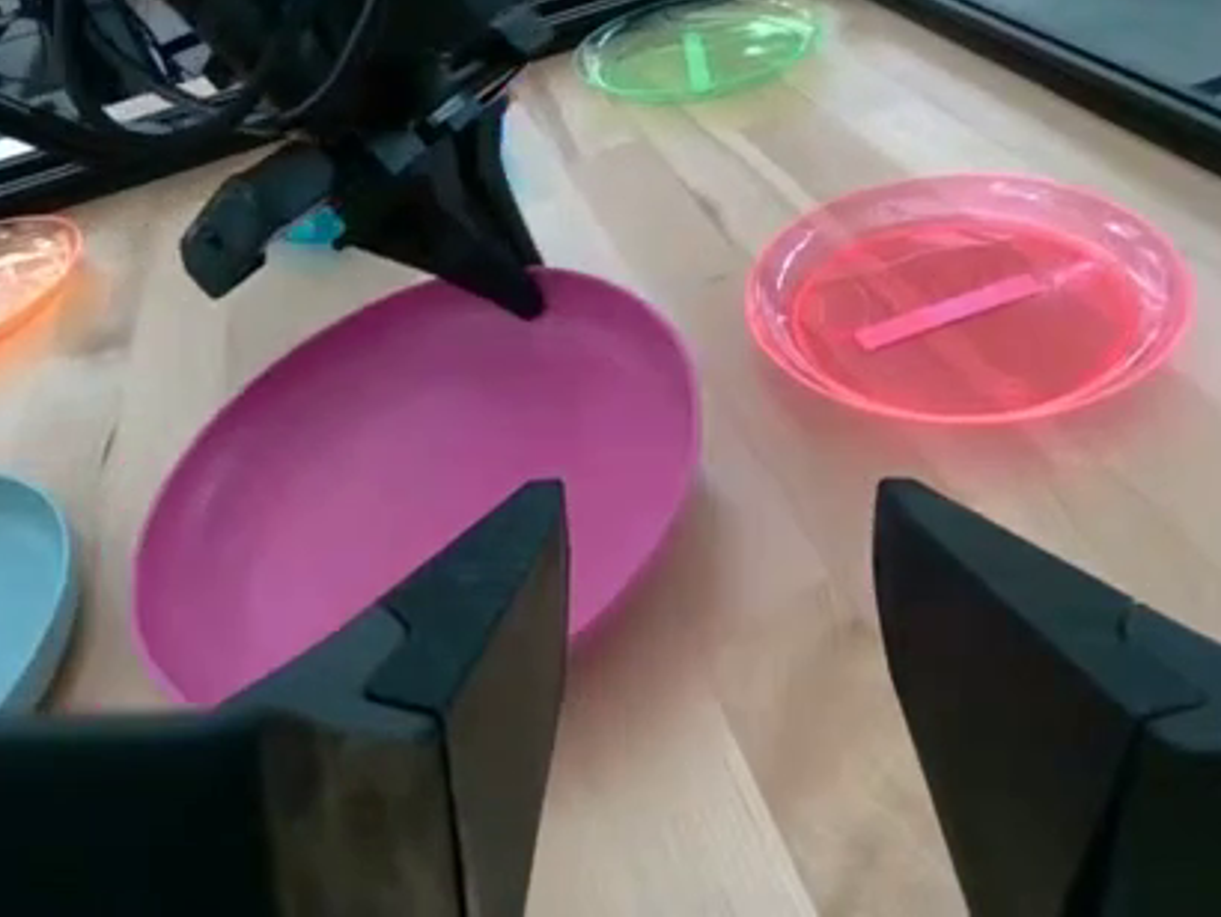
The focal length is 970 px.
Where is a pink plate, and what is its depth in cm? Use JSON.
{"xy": [442, 400], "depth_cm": 37.5}
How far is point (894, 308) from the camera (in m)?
0.366
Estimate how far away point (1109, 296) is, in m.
0.343
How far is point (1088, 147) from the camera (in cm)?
43.4
